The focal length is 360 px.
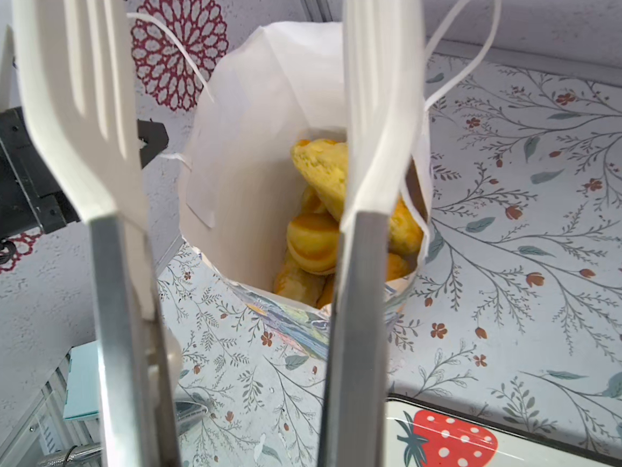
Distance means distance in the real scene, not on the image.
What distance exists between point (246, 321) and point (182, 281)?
0.467 feet

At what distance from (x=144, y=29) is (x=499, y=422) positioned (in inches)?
23.77

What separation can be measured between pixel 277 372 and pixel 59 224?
0.336m

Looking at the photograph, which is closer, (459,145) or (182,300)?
(459,145)

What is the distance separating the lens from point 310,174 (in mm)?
353

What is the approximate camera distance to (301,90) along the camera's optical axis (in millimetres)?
340

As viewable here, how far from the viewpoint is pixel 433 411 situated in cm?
38.0

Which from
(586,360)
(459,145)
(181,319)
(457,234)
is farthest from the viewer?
(181,319)

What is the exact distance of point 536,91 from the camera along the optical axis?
0.501 metres

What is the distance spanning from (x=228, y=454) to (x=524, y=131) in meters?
0.516

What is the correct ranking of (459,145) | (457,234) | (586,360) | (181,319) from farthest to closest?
(181,319) > (459,145) > (457,234) > (586,360)

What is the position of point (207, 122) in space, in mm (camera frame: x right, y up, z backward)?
(-87, 86, -293)

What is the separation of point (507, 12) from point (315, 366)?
1.577 feet

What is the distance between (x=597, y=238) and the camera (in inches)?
16.33

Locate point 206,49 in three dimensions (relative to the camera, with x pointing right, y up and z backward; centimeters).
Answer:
(-16.8, 27.1, -56.1)

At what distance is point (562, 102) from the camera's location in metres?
0.484

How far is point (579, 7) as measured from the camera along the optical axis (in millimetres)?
468

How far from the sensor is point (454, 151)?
1.654 feet

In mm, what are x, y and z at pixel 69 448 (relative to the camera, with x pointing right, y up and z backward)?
(-360, -300, -473)

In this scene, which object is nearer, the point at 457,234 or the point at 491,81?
the point at 457,234

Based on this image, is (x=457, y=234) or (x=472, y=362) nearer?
(x=472, y=362)

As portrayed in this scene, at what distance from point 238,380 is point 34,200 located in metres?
0.358

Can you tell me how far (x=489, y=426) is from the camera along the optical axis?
36.2 cm
